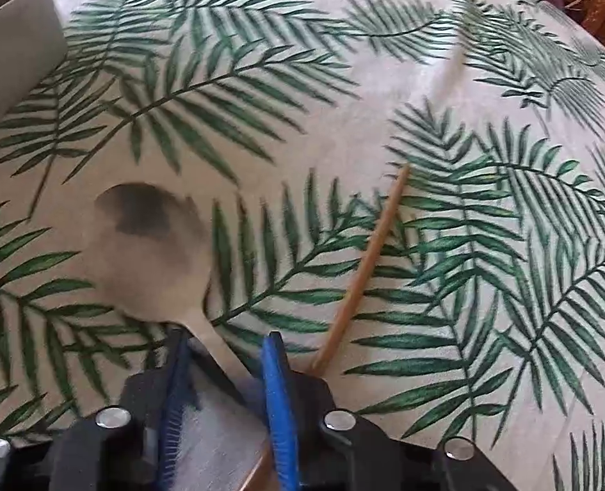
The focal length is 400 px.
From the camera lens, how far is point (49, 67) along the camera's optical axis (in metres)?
0.158

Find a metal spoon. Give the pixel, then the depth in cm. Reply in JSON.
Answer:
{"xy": [157, 245], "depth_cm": 13.4}

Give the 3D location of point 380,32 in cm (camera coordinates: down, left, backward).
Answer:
(-13.1, -5.4, -21.9)

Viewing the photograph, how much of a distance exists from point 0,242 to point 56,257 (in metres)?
0.028

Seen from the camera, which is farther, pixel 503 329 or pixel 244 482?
pixel 503 329

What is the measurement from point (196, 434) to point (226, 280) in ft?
0.176

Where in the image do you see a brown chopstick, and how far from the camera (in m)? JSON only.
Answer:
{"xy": [362, 271], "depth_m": 0.146}

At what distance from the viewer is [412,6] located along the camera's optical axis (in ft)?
0.803

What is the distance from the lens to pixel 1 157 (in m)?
0.136

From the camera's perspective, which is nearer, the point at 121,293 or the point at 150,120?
the point at 121,293

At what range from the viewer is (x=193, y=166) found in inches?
5.97

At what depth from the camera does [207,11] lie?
0.653 feet

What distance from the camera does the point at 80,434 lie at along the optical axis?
62mm

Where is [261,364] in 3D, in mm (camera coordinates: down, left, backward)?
(39, 13, -125)

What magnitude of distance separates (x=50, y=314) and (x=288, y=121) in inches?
4.99

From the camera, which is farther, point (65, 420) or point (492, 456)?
point (492, 456)

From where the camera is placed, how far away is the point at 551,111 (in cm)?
23.0

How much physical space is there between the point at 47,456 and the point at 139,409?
24 millimetres

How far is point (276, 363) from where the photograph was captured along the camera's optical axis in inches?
4.01
